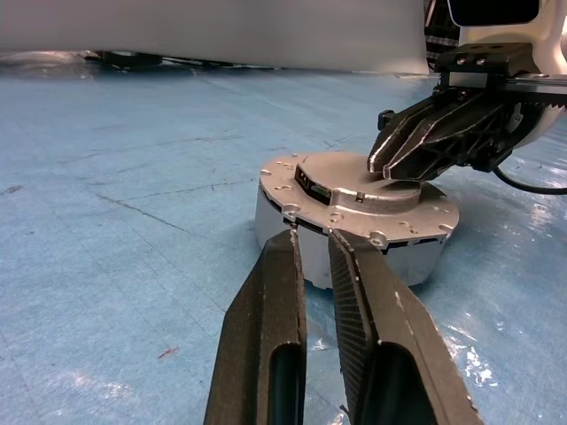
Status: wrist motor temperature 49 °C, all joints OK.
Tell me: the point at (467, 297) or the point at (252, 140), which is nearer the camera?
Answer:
point at (467, 297)
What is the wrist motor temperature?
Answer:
The wrist motor temperature is 49 °C.
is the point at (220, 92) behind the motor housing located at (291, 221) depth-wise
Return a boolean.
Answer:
True
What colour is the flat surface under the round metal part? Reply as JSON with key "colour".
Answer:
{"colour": "blue"}
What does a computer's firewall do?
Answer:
Filters network traffic
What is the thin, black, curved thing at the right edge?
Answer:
A cable
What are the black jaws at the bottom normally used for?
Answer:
Gripping and holding objects
